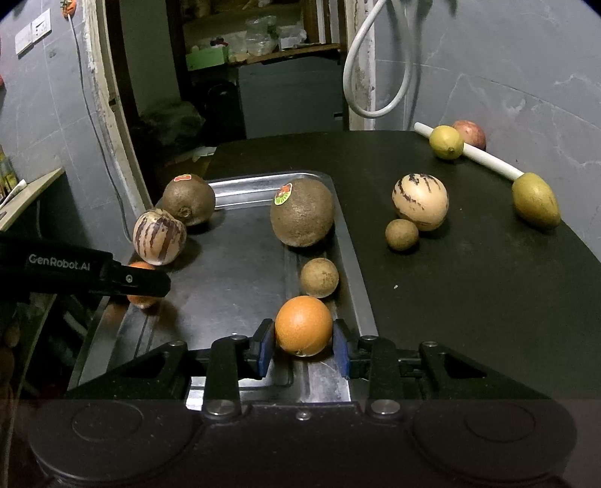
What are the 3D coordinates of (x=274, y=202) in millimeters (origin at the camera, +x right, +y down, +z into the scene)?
(-25, -47, 233)

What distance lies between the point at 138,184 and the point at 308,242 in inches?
31.91

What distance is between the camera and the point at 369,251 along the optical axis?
9.35 inches

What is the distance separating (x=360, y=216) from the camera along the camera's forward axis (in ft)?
0.910

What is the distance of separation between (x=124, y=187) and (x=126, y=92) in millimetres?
319

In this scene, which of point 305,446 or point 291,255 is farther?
point 291,255

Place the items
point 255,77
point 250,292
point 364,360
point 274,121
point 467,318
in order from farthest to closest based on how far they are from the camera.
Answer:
point 274,121
point 255,77
point 250,292
point 467,318
point 364,360

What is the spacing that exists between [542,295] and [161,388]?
0.273 meters

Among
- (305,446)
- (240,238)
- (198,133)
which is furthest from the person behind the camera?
(198,133)

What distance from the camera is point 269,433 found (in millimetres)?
48

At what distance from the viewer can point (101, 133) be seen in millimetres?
617

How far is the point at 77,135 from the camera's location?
59.2 centimetres

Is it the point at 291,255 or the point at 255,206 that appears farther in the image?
the point at 255,206

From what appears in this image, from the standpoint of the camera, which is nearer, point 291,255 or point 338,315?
point 338,315

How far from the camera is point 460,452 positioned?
37 millimetres

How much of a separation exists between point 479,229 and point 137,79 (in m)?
2.055

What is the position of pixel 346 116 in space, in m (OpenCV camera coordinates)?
(0.133, -0.446, 0.798)

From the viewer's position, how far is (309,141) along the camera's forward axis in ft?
1.486

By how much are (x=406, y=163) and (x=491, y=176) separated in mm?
138

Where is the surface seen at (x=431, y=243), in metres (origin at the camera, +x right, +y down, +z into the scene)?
(0.117, -0.014, 0.240)

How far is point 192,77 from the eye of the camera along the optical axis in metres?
1.514

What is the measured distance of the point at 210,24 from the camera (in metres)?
1.330

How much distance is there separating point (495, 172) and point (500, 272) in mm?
245
